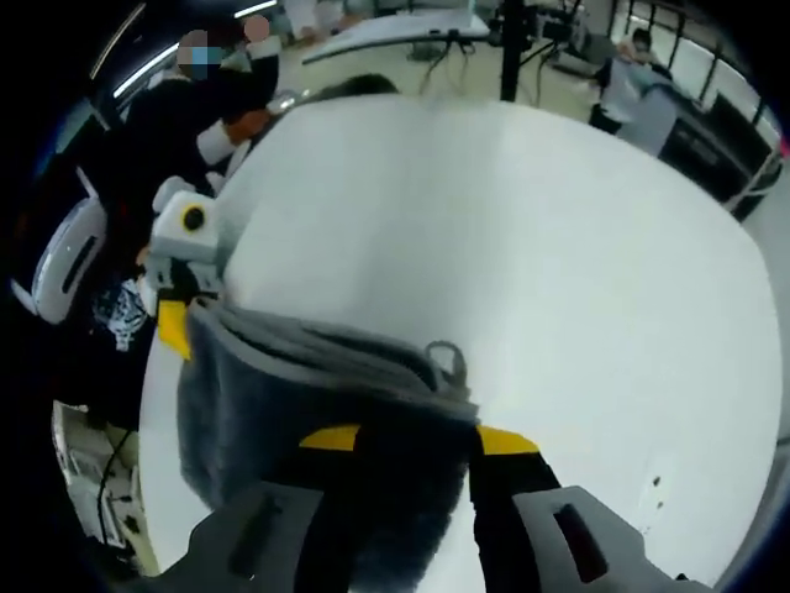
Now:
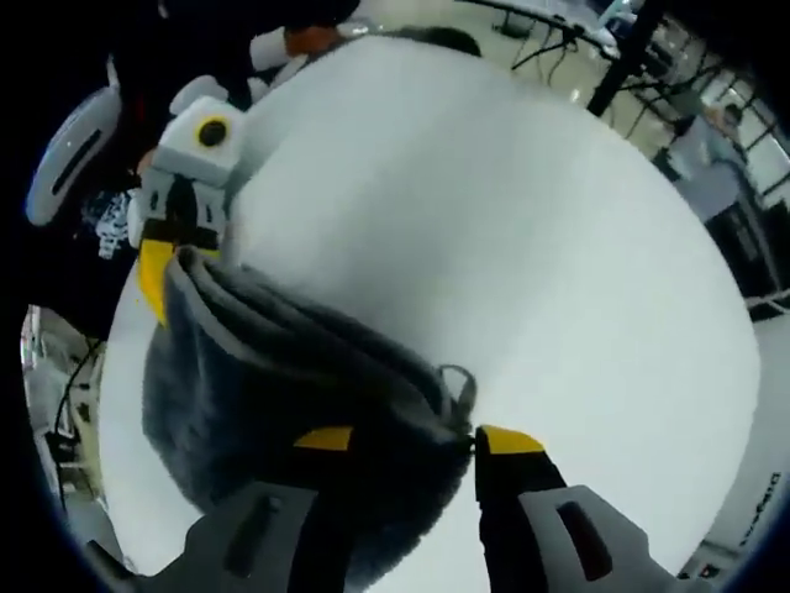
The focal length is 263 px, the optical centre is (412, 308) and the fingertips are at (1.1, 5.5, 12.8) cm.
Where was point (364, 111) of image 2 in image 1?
[309, 171]
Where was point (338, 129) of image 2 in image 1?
[292, 191]
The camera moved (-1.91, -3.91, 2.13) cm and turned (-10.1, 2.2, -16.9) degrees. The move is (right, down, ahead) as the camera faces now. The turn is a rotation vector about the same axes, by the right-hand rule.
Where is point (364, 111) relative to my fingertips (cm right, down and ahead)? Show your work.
In image 1: (309, 171)
Lens distortion: too large to triangulate
Depth ≈ 20.3 cm
Right of the camera ≈ -4.8 cm
Down from the camera ≈ -19.5 cm
Offset = (right, down, depth) - fingertips = (-4.8, -19.5, 20.3) - (1.1, 5.5, 12.8) = (-5.9, -25.0, 7.5) cm
Between the fingers? no
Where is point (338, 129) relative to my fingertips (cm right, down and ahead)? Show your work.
In image 1: (292, 191)
Lens distortion: too large to triangulate
Depth ≈ 19.7 cm
Right of the camera ≈ -7.0 cm
Down from the camera ≈ -16.9 cm
Offset = (right, down, depth) - fingertips = (-7.0, -16.9, 19.7) - (1.1, 5.5, 12.8) = (-8.1, -22.4, 6.9) cm
Between the fingers? no
